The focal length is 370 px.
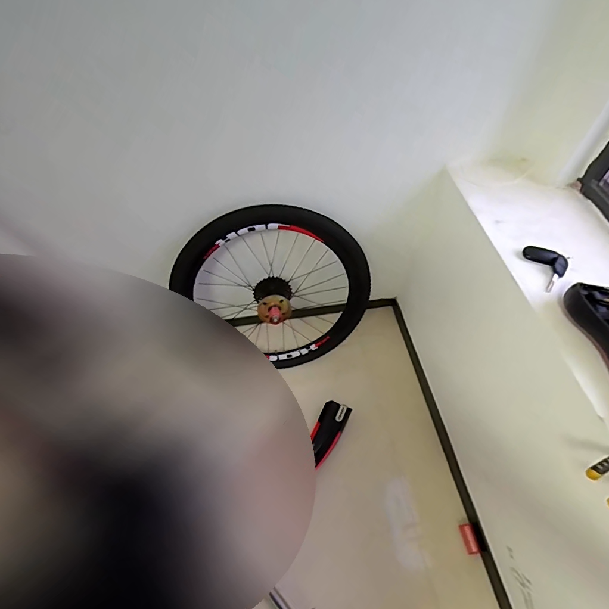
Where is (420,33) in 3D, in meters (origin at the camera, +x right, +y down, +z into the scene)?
(0.192, -0.451, 0.610)

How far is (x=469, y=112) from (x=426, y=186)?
16.7cm

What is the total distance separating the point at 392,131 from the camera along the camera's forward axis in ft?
2.374

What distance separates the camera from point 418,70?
656mm

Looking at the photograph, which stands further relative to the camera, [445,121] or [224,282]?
[224,282]

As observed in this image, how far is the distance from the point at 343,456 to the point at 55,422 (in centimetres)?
68.2

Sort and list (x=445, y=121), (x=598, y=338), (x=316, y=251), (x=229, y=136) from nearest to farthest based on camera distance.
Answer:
1. (x=229, y=136)
2. (x=598, y=338)
3. (x=445, y=121)
4. (x=316, y=251)

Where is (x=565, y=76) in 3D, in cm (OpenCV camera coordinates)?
(46.6, -40.7, 65.6)

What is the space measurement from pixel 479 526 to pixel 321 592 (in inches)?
15.63

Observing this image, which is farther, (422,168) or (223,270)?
(223,270)

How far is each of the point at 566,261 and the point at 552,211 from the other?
0.534 ft

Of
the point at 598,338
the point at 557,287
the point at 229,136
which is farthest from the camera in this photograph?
the point at 557,287

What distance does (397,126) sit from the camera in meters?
0.720

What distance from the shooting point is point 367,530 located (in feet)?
2.922

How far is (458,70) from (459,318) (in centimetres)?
61.3

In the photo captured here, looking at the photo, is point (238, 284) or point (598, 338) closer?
point (598, 338)

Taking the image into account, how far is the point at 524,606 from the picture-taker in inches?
29.15

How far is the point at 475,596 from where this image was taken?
84.4 cm

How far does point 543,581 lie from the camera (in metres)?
0.701

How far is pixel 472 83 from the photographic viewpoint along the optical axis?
2.296 feet

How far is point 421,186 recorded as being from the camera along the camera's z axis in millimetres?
853

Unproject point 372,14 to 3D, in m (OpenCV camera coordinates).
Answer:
(0.101, -0.430, 0.544)

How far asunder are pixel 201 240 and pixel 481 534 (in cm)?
94.7
